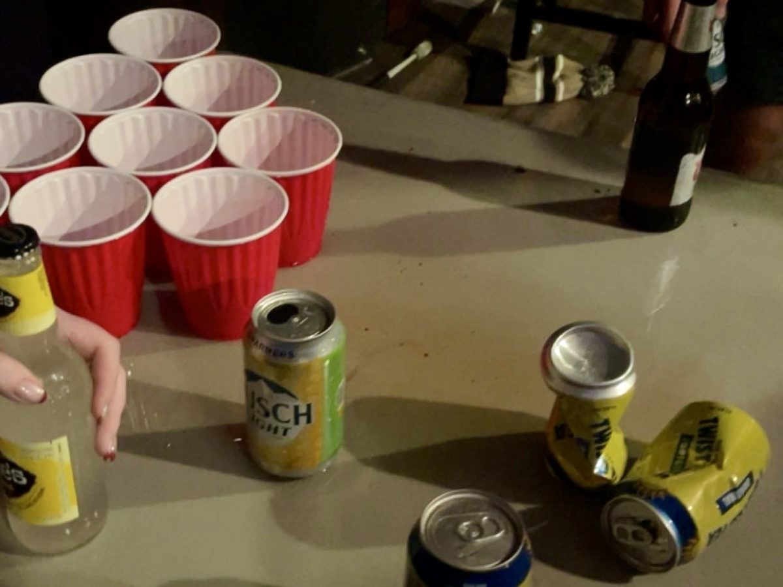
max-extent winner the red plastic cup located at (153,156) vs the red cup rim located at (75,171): red plastic cup
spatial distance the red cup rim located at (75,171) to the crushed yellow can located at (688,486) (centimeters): 48
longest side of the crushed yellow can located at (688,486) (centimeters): 12
